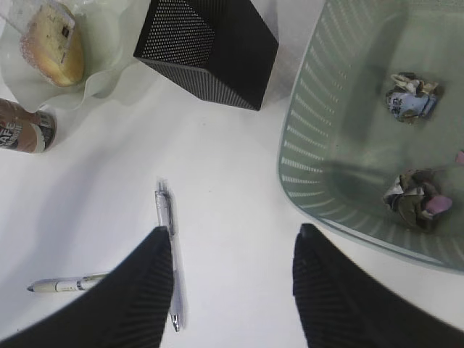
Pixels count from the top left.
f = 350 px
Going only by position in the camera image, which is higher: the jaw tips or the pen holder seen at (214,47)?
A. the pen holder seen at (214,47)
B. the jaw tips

A. the pen holder seen at (214,47)

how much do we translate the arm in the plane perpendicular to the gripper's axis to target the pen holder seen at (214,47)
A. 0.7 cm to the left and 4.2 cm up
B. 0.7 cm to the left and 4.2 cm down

A. 0.7 cm to the left and 4.2 cm up

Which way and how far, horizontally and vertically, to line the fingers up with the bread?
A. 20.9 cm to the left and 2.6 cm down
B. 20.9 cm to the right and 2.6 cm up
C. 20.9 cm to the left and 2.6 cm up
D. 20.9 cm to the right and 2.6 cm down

C. 20.9 cm to the left and 2.6 cm up

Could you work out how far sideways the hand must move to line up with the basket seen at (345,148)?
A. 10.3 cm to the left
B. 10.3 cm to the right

B. 10.3 cm to the right

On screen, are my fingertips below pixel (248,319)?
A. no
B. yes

A. no

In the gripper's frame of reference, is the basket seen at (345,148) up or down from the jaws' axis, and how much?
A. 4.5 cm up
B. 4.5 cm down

B. 4.5 cm down

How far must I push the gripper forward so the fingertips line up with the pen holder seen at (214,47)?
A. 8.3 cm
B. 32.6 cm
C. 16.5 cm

C. 16.5 cm

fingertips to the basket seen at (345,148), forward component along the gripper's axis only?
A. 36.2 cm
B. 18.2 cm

B. 18.2 cm

